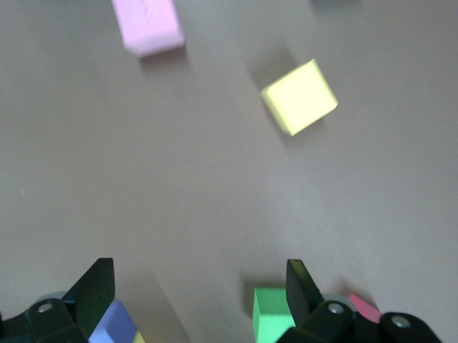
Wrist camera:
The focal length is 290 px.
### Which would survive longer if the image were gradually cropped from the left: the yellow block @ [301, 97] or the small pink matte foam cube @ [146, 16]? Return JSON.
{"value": "the yellow block"}

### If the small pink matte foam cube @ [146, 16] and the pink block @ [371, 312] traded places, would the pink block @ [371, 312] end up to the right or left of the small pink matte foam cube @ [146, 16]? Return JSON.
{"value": "left"}

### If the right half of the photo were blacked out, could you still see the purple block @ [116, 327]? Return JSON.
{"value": "yes"}

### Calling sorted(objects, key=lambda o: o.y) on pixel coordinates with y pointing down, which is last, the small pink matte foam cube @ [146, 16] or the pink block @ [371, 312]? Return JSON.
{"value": "the pink block"}

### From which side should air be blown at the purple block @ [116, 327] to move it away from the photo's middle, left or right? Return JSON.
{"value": "right"}

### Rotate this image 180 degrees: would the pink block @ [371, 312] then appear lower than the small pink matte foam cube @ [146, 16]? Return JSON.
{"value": "no"}

